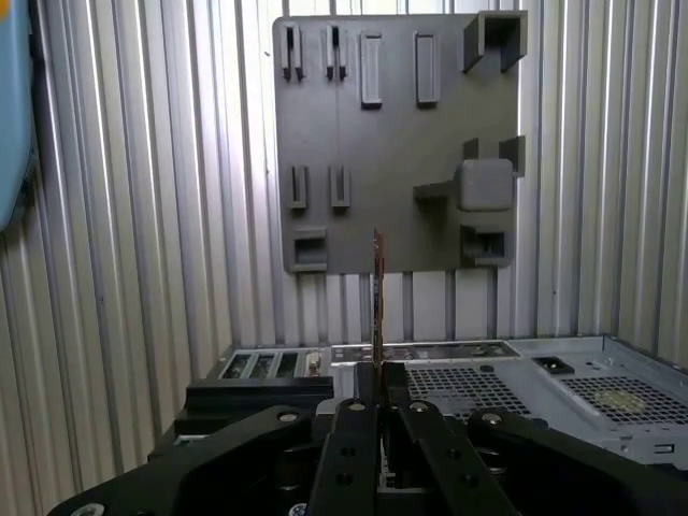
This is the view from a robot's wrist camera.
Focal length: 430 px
Pixel (464,101) is at a depth of 362 millimetres.
The distance from the camera to pixel (298,190) comes out to 351 millimetres.
Along the camera's viewing axis, pixel (94,263) is 375 millimetres out.
From the viewpoint, pixel (16,373) is farther than pixel (104,493) by approximately 307 millimetres.
Straight-line distance, pixel (298,190) to pixel (94,263): 196 millimetres.
